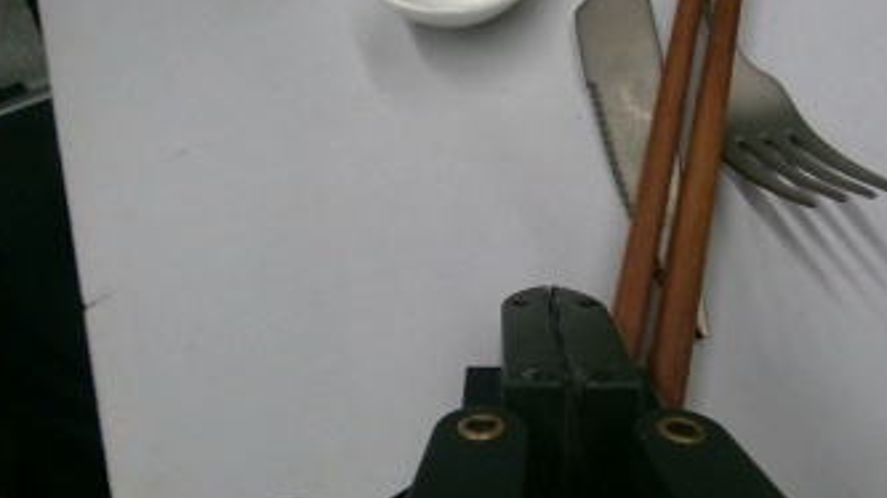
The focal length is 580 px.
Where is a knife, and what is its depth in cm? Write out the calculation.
Position in the image: (616, 38)
Edge pixels: (591, 98), (659, 84)
Size in pixels = √((659 − 591)² + (98 − 84)²) = 69 px
Real size ≈ 1.8 cm
Depth = focal length × real size / size in pixels = 580 × 1.8 / 69 = 15.1 cm
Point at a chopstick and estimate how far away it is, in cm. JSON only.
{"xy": [672, 350], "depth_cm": 10.7}
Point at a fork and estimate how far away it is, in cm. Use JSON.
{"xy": [779, 150], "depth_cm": 13.6}
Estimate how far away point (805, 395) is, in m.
0.116
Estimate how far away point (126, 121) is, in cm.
16.5
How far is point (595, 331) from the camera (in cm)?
8.5
